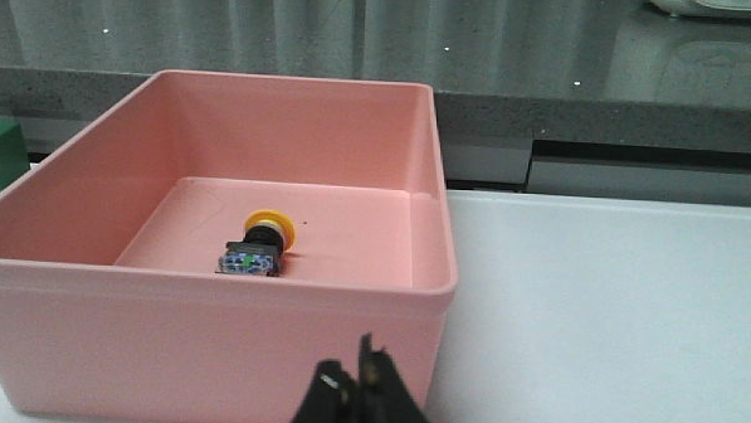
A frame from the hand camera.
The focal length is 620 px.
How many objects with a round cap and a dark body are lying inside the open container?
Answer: There is one such object inside the container.
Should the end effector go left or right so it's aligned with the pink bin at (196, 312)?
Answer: Left.
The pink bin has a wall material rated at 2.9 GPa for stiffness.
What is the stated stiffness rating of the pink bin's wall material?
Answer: 2.9 GPa
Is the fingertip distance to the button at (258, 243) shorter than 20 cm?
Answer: No.
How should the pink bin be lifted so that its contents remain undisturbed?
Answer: It should be held by opposite sides and kept level while being raised.
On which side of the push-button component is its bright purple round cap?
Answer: The round cap is yellow-orange, not purple.
